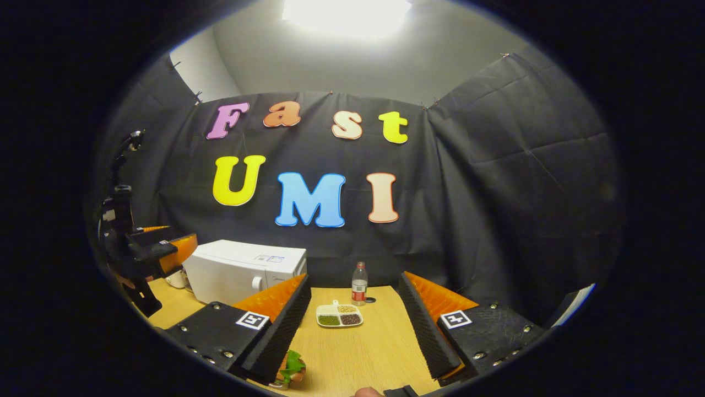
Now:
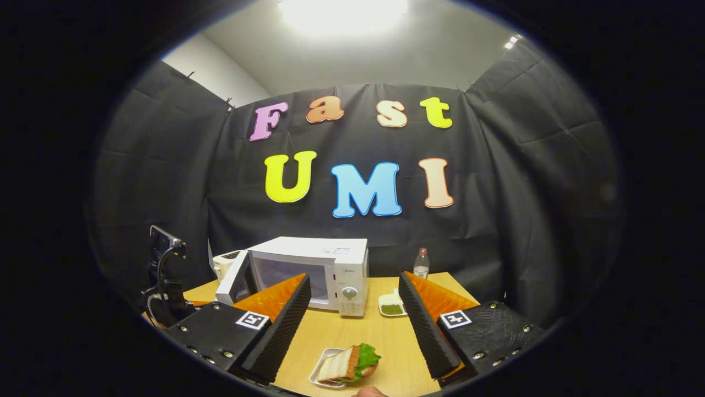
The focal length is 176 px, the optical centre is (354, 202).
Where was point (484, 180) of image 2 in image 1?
[433, 197]
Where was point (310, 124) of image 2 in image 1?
[266, 128]
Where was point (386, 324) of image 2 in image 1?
[323, 334]
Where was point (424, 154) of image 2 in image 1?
[374, 168]
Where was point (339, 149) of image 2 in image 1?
[288, 156]
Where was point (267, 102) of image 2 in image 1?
[232, 101]
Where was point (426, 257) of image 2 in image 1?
[363, 271]
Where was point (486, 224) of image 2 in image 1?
[431, 241]
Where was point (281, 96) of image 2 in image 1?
[246, 96]
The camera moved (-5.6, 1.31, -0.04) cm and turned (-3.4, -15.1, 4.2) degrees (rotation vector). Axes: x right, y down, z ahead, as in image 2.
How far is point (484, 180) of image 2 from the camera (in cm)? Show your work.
Match in image 1: (433, 197)
Lens distortion: too large to triangulate
Depth ≈ 78.8 cm
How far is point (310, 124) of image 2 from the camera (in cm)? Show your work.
Match in image 1: (266, 128)
Lens distortion: too large to triangulate
Depth ≈ 97.0 cm
